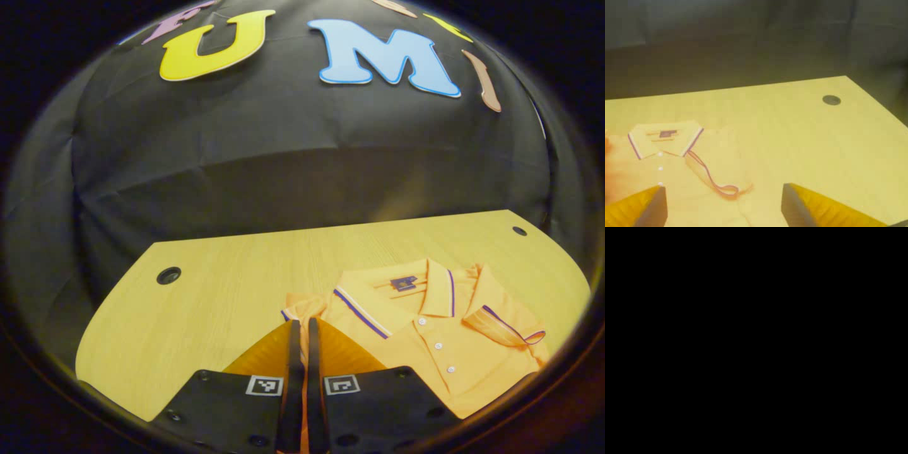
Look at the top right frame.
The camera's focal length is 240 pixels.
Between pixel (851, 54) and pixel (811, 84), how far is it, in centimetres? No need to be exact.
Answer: 20 cm.
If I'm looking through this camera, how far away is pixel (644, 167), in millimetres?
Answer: 423 mm.
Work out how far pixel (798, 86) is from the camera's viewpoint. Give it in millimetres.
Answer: 713 mm.
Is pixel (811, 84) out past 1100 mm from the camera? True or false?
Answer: False.
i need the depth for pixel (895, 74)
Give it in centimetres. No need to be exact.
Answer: 75 cm.
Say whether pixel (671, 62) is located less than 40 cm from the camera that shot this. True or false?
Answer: False.
